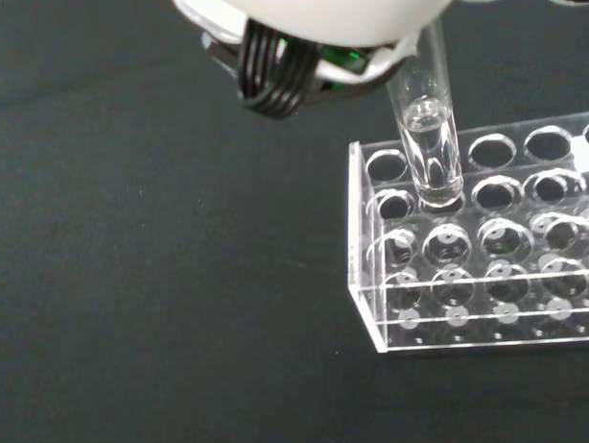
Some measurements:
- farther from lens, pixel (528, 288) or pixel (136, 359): Pixel (136, 359).
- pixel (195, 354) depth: 0.33m.
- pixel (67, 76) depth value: 0.51m.
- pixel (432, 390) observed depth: 0.28m.
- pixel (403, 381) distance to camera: 0.29m.
